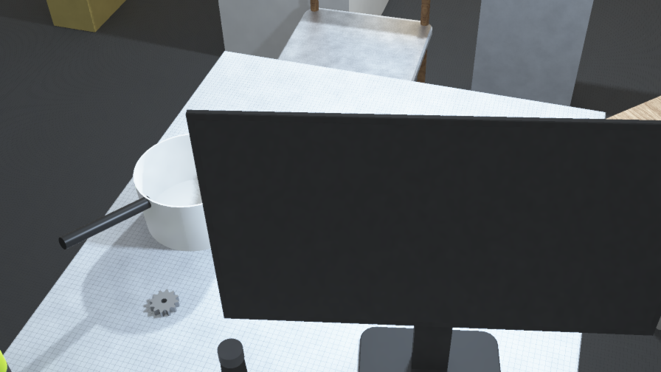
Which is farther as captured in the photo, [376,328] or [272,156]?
[376,328]

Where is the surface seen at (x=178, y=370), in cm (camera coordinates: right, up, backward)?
(-24.1, -29.2, -126.2)

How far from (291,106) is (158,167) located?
363 mm

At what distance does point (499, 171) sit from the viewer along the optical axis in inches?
36.95

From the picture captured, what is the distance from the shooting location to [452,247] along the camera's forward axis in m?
1.03

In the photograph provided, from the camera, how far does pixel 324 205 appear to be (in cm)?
99.7

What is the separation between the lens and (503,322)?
3.711ft

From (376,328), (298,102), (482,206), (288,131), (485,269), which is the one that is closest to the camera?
(288,131)

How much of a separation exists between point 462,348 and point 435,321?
0.15 meters

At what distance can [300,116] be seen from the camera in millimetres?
904

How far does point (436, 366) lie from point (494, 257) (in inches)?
10.73

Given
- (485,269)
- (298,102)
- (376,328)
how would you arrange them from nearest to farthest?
(485,269) → (376,328) → (298,102)

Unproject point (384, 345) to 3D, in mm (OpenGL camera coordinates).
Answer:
(87, -254, -1276)

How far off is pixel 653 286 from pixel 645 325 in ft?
0.27

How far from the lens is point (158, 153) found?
4.931 feet

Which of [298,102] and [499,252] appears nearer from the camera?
[499,252]

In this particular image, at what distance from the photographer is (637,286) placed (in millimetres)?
1059

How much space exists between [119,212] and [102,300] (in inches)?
6.18

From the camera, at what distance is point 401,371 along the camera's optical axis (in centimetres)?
123.9

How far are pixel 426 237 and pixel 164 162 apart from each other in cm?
67.6

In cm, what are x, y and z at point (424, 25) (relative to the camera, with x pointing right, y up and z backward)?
(31.0, 52.8, -263.0)

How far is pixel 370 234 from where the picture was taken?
3.369ft
